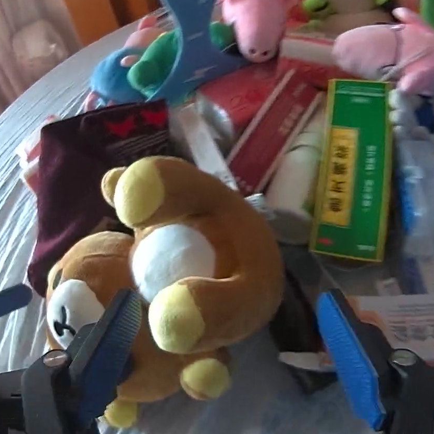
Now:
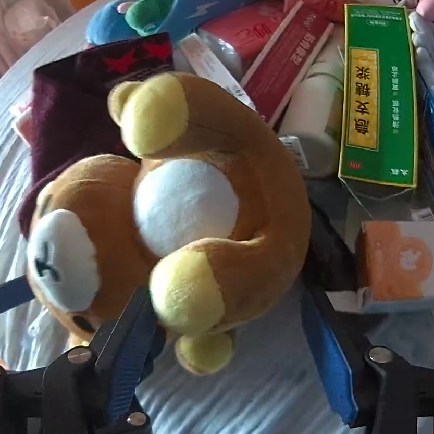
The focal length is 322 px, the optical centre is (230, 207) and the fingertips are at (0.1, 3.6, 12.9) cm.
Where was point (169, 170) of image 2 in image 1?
[157, 235]
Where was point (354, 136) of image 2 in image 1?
[327, 214]
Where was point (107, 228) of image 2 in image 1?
[112, 292]
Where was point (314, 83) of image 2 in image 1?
[298, 156]
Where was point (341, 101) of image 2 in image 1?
[319, 178]
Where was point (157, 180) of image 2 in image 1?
[147, 245]
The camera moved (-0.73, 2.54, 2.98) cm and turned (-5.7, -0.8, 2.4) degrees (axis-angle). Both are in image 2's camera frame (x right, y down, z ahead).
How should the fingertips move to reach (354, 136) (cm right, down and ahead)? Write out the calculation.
In image 1: (327, 214)
Lens distortion: too large to triangulate
Depth by eye ≈ 19.3 cm
Right of the camera ≈ 8.0 cm
Down from the camera ≈ -4.6 cm
From the fingertips = (right, down, depth) - fingertips = (8.0, -4.6, 19.3) - (0.1, 3.6, 12.9) = (7.9, -8.2, 6.4) cm
Between the fingers? no
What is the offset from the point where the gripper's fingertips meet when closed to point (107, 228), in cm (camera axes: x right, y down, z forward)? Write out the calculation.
In image 1: (112, 292)
Lens distortion: too large to triangulate
Depth by eye ≈ 13.9 cm
Right of the camera ≈ -5.6 cm
Down from the camera ≈ 0.9 cm
From the fingertips = (right, down, depth) - fingertips = (-5.6, 0.9, 13.9) - (0.1, 3.6, 12.9) = (-5.7, -2.7, 1.0) cm
Between the fingers? no
